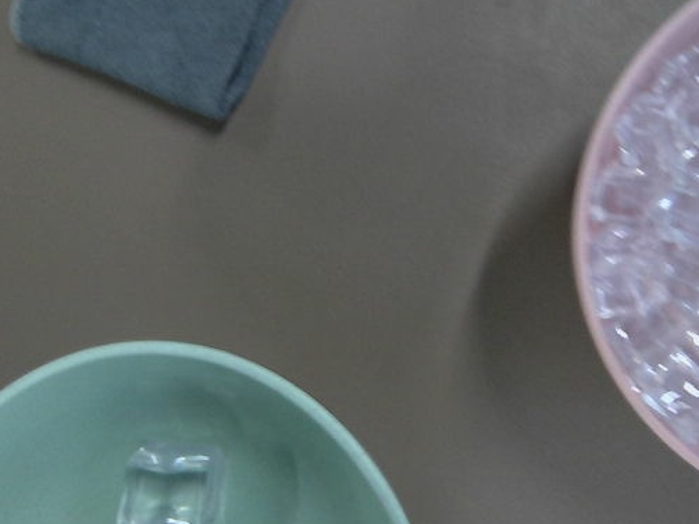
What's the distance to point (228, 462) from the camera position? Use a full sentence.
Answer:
Point (228, 462) has a depth from the camera of 8.0 inches.
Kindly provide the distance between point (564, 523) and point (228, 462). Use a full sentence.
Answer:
The direct distance between point (564, 523) and point (228, 462) works out to 7.5 inches.
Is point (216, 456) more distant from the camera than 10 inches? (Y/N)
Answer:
N
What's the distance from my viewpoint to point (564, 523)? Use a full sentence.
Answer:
From the lens, point (564, 523) is about 12.2 inches away.
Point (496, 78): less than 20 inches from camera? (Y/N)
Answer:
Y
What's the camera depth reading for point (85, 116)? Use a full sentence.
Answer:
From the lens, point (85, 116) is about 13.4 inches away.
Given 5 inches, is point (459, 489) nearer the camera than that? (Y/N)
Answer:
N
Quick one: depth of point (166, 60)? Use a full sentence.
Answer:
Point (166, 60) is at a depth of 12.9 inches.
